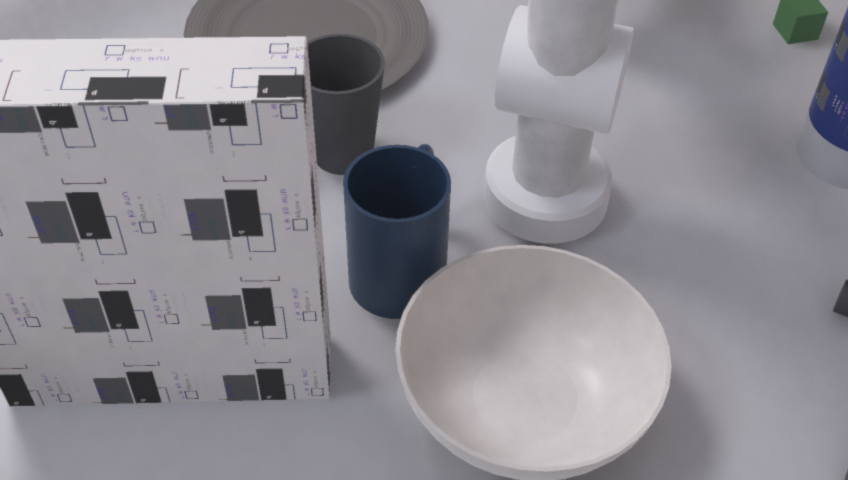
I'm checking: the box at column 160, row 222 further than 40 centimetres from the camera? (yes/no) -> yes
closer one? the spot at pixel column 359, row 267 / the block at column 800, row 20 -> spot at pixel column 359, row 267
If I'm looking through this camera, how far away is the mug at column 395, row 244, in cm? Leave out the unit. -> 75.3
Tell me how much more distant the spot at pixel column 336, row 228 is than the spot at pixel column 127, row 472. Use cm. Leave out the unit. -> 14.9
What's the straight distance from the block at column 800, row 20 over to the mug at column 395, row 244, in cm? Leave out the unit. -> 51.2
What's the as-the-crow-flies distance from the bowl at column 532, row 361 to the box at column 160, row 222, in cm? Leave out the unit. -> 30.2
